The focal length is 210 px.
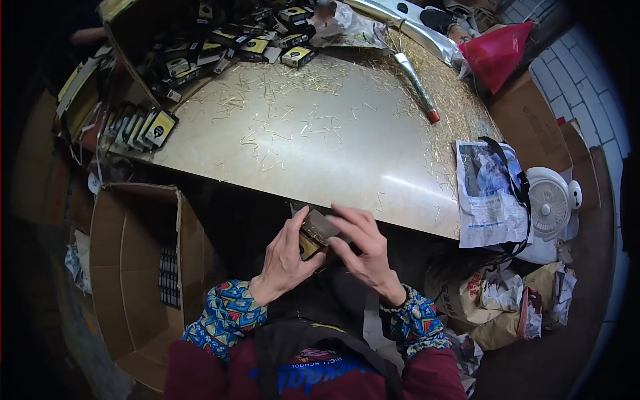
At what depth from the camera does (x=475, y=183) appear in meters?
0.419

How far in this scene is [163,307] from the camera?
620 millimetres

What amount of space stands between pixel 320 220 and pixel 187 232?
12.34 inches

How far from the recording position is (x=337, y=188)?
37.2 cm

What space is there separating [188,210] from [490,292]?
1.193 m

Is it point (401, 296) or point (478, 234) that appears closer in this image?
point (401, 296)

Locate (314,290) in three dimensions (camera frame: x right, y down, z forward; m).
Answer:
(-0.021, 0.227, 0.516)

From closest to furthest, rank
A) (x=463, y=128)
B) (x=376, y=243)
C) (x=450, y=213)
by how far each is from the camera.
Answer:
(x=376, y=243) < (x=450, y=213) < (x=463, y=128)

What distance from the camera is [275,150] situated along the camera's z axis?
36.2 centimetres

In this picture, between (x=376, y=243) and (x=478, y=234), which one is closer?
(x=376, y=243)

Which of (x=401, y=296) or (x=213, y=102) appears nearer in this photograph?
(x=401, y=296)

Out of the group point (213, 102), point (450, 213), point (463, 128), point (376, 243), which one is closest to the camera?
point (376, 243)

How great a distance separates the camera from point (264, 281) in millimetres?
312

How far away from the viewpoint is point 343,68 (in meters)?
0.425

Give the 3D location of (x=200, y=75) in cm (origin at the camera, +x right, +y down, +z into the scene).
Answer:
(-27.8, -29.6, 33.6)

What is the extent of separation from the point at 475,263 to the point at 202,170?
0.992m

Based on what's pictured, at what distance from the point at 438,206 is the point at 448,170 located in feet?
0.347

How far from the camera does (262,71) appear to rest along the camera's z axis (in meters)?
0.387

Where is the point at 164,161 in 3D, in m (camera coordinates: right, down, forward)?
(-0.320, -0.089, 0.319)

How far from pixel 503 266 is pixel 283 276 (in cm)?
98.7

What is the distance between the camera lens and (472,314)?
2.074 feet

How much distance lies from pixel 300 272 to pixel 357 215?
12.8cm

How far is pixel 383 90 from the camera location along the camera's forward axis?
0.433 m
